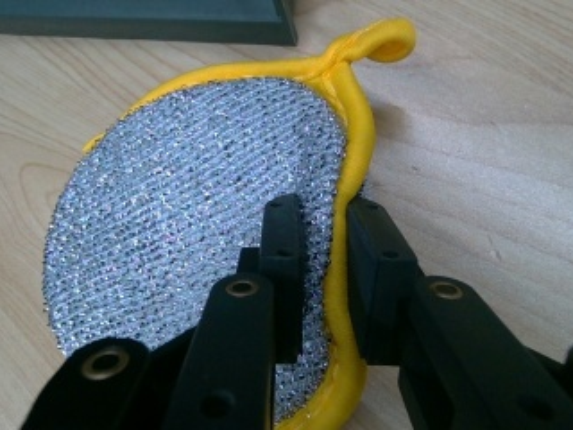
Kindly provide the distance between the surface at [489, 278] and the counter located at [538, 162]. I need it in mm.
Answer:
39 mm.
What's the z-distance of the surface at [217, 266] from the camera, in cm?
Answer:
9.6 cm.
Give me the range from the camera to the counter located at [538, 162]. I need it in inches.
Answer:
4.6 in.
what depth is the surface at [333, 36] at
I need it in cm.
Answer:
14.5 cm.
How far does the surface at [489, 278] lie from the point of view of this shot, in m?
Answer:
0.114 m.
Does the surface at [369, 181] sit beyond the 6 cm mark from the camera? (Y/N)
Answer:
Y.
